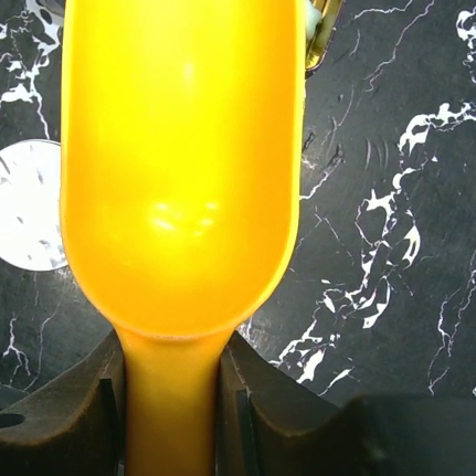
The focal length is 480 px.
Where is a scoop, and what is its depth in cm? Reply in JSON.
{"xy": [183, 71], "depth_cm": 12.2}
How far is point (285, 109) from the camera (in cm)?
11.4
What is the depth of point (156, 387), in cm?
11.2
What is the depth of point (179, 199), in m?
0.123
